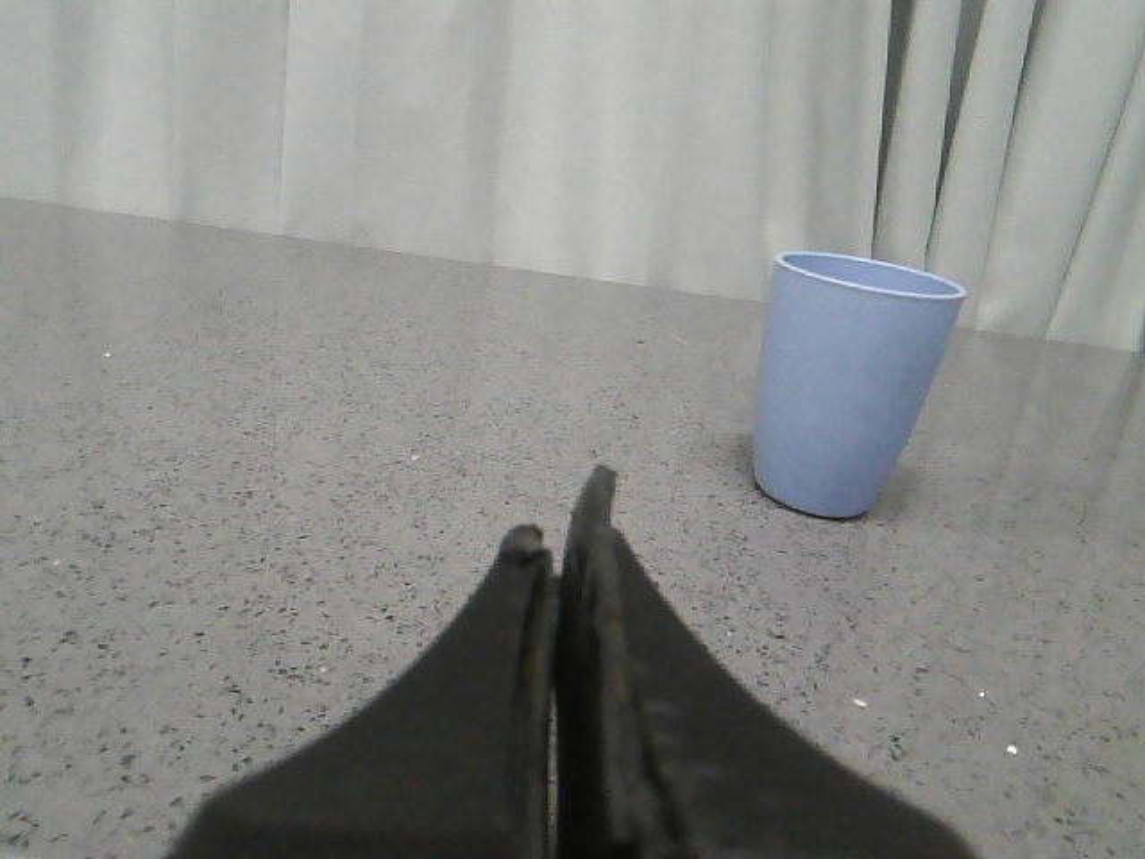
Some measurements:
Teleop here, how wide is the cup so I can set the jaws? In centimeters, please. ~6.8 centimetres
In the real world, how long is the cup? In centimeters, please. ~12.2 centimetres
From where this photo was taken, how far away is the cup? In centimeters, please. ~34.9 centimetres
